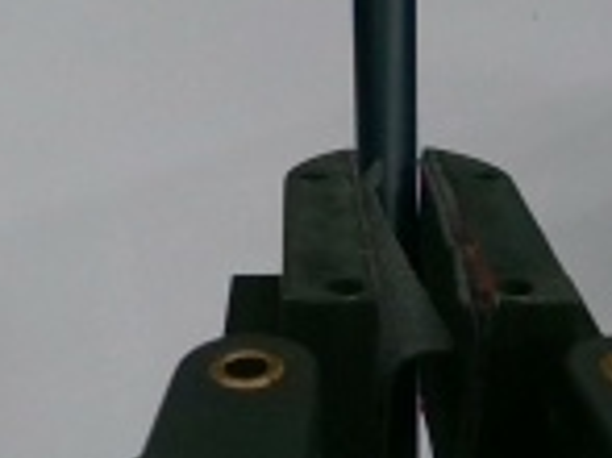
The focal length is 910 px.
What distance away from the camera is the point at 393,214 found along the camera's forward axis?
9.6cm

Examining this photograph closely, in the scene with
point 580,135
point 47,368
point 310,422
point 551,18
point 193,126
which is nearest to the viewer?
point 310,422

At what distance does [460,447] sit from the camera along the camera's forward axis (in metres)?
0.082

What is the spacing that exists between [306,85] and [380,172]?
239 millimetres

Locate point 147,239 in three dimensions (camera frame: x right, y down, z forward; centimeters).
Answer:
(-4.4, 0.3, 25.1)

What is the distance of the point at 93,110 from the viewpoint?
298mm

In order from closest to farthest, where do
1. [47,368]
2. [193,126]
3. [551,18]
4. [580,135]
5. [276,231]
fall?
[47,368]
[276,231]
[193,126]
[580,135]
[551,18]

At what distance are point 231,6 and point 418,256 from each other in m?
0.296

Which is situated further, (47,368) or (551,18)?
(551,18)

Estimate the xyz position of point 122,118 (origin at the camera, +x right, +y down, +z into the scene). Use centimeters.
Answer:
(-6.1, -3.7, 29.8)

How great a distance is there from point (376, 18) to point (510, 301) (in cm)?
3.5

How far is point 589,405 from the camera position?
0.068 meters

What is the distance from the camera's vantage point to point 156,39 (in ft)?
1.129

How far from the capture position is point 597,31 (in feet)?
1.320

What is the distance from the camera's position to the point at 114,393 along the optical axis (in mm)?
207

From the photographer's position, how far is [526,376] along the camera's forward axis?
0.257ft

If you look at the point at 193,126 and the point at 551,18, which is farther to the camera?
the point at 551,18

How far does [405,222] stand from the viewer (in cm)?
9.6

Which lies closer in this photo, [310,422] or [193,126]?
[310,422]

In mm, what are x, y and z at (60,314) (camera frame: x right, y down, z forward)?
(-61, 21, 224)

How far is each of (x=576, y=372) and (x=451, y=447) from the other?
0.057ft
